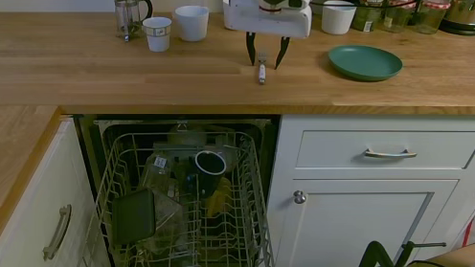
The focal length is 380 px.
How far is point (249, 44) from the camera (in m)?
0.98
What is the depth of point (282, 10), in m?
0.88
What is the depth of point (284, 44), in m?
0.95
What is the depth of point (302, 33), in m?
0.91
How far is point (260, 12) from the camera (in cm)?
91.4
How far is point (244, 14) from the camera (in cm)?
93.2
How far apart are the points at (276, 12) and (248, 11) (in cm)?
7.1
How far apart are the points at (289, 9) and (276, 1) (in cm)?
14.9
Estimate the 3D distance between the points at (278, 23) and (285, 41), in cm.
5.3
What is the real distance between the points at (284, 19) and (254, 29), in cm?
7.9
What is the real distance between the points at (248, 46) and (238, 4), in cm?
11.5
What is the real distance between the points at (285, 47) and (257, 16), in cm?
10.6
